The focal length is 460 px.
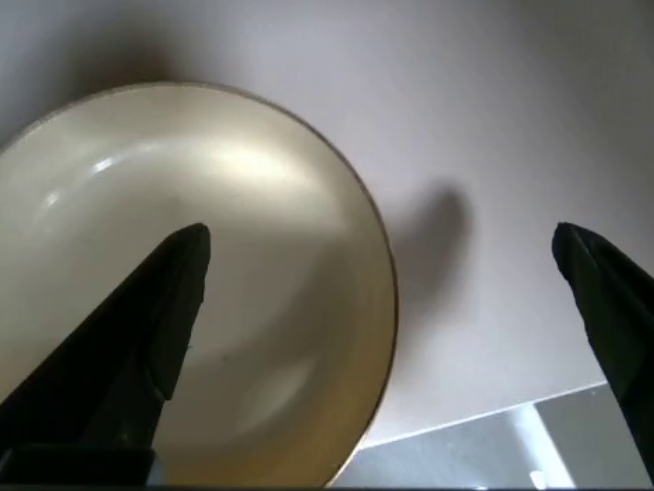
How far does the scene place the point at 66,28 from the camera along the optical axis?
0.184 meters

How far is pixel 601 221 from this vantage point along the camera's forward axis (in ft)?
0.496

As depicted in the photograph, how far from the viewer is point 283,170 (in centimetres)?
16.1

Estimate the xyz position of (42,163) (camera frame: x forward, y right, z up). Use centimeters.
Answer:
(15.5, -9.4, 2.7)

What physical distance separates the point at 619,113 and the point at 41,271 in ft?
0.691

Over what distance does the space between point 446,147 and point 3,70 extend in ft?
0.562

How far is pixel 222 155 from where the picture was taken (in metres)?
0.162

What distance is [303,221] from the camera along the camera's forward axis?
0.162 metres

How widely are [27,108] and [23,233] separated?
0.053m

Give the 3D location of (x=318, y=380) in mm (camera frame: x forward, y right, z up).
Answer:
(153, -3, -45)

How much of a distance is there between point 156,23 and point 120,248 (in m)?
0.091

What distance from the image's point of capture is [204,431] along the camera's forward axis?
156mm

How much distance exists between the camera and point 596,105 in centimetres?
16.0

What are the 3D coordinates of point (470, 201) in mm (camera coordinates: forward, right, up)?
(157, 50, 15)

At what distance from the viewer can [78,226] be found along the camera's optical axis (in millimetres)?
162

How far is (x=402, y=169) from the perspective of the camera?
0.532 ft

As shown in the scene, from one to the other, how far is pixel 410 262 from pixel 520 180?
0.049m

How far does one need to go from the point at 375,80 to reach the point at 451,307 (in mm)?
88
